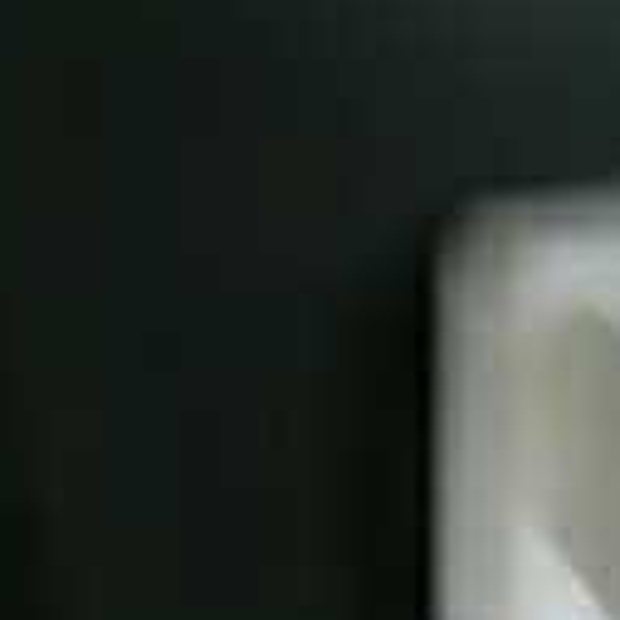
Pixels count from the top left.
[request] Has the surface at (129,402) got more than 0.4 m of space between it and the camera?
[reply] no
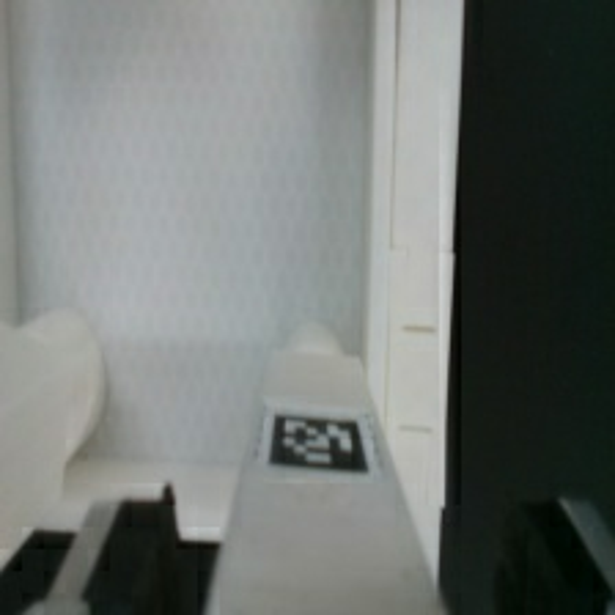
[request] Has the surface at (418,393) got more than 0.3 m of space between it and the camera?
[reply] no
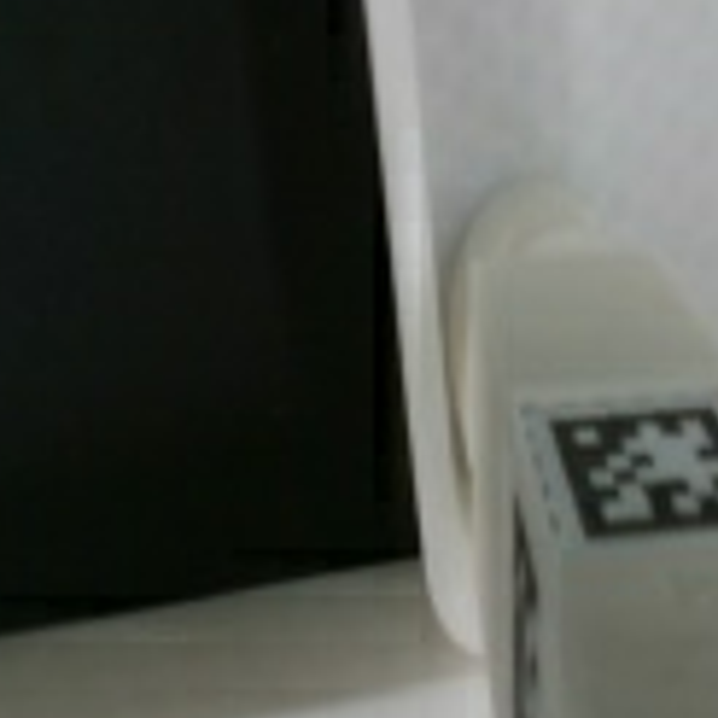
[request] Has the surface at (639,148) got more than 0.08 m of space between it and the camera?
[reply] yes
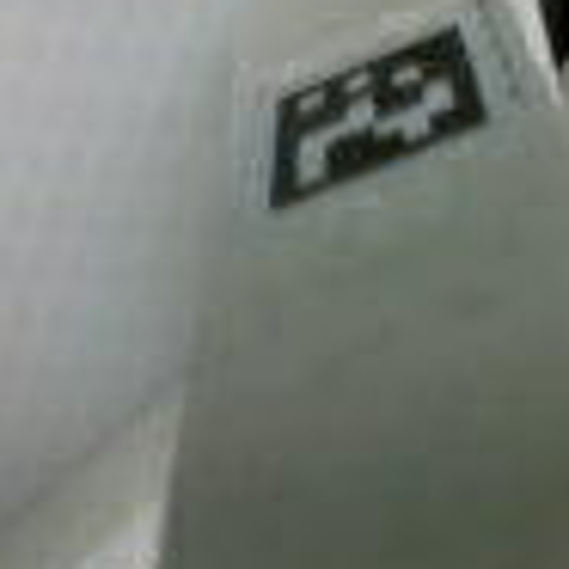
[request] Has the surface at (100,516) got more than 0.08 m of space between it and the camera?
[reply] yes
